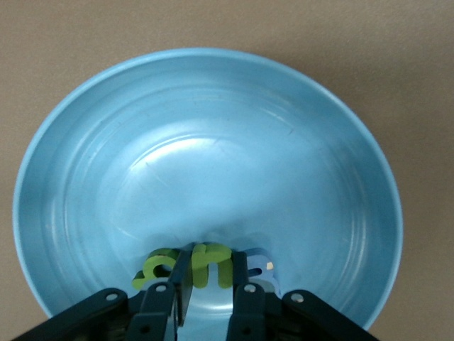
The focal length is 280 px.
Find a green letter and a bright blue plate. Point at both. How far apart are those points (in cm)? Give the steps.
Green letter: at (159, 267), depth ≈ 16.4 cm
Bright blue plate: at (212, 134), depth ≈ 14.6 cm
Offset in the image plane ≈ 8.3 cm
Depth offset = 16.4 − 14.6 = 1.8 cm
Distance = √(offset in the image plane² + depth offset²) = √(8.3² + 1.8²) = 8.5 cm
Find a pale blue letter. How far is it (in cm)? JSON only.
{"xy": [259, 260], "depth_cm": 15.8}
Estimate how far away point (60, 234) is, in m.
0.157
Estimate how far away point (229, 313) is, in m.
0.177
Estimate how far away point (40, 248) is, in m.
0.152
